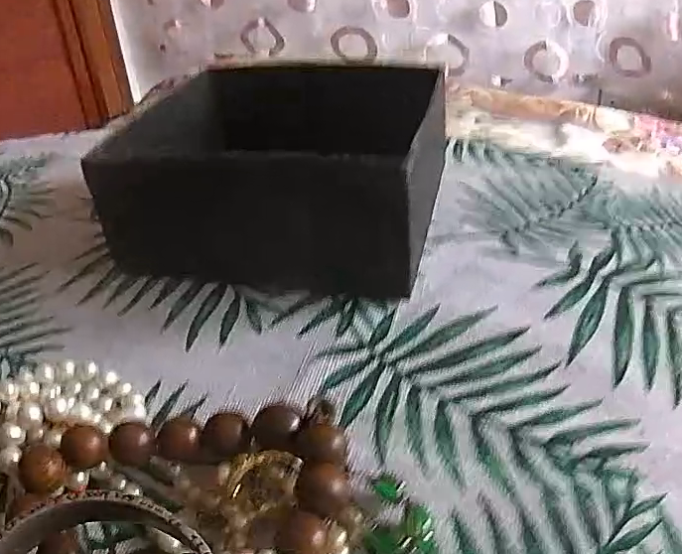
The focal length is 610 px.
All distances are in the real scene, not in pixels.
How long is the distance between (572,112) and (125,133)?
1233 millimetres

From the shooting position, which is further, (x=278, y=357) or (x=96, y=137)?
(x=96, y=137)

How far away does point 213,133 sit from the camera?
1.048 ft

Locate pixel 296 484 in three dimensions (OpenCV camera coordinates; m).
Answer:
(-0.010, 0.050, 0.142)

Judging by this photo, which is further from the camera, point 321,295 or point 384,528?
point 321,295

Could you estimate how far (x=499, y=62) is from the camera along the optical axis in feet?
6.42

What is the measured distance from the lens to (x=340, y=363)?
0.20 m

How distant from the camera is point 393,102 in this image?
0.988ft

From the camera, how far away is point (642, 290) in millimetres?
236

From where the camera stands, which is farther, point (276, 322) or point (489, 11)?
point (489, 11)

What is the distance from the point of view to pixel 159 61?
2243mm

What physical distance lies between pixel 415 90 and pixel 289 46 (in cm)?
198.1

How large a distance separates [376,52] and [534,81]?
21.33 inches

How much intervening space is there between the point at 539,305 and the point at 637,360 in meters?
0.04

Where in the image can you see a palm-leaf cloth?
[669, 451]

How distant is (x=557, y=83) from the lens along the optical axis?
6.357ft

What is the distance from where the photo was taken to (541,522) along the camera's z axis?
15.0cm

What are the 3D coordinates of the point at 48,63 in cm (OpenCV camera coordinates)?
(-60.8, -50.9, 119.5)

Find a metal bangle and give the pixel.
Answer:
[24,550]
